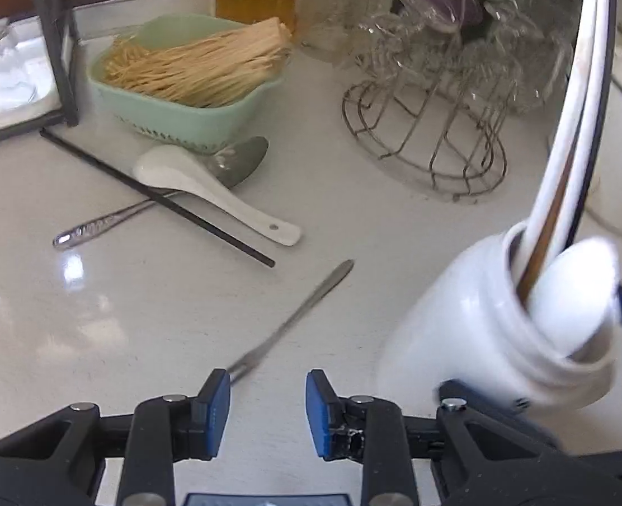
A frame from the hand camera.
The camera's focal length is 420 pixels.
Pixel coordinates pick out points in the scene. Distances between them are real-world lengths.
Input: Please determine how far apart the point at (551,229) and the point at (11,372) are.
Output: 29.5 centimeters
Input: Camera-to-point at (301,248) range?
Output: 28.6 centimeters
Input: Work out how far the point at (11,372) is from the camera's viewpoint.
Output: 19.9 centimeters
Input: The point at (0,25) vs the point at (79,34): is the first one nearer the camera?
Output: Yes
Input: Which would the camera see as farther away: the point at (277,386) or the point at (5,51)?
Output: The point at (5,51)
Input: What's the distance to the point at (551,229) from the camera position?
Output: 15.2 centimeters
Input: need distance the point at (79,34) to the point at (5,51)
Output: 13.7 centimeters
